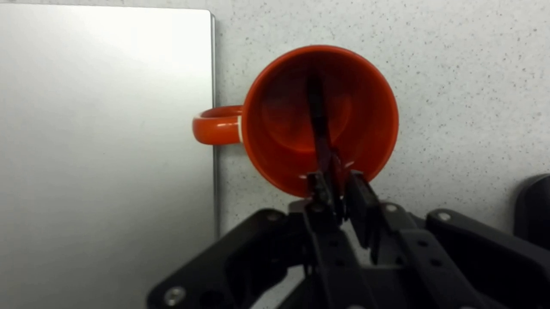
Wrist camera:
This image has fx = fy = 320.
**In the actual world, the point at x=115, y=51 is how far from the pen @ x=318, y=111?
A. 22.7 cm
B. 15.7 cm**
B

**What's the distance from my viewpoint to the pen @ x=318, y=111?
A. 12.1 cm
B. 20.9 cm**
B

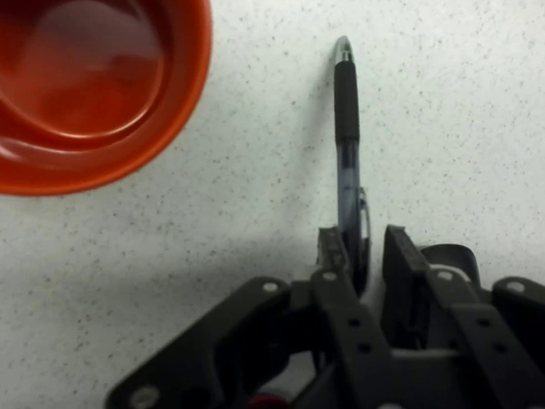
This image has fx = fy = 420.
**In the actual world, the pen @ x=348, y=114 is how far from the point at x=383, y=357?
A. 6.2 cm
B. 12.1 cm**
B

**What's the distance from my viewpoint to the pen @ x=348, y=114?
A. 40.2 cm
B. 18.3 cm**
B

